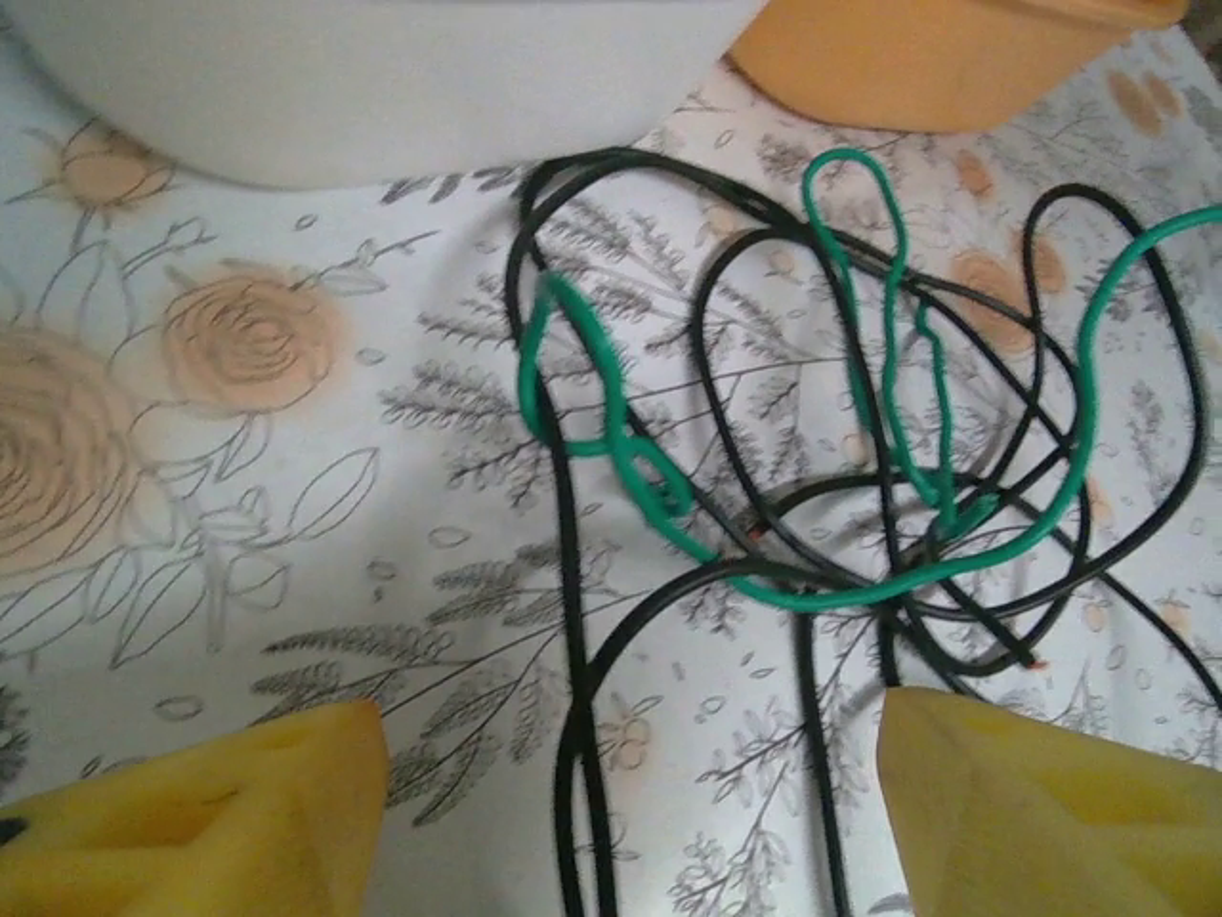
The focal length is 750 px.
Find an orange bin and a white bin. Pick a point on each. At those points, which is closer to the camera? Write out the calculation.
Orange bin: pixel (905, 65), depth ≈ 20.1 cm
White bin: pixel (291, 94), depth ≈ 11.2 cm
Comparison: 11.2 < 20.1
Answer: white bin
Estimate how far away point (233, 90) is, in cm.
10.9
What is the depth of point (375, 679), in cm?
11.9
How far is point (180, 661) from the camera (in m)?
0.108
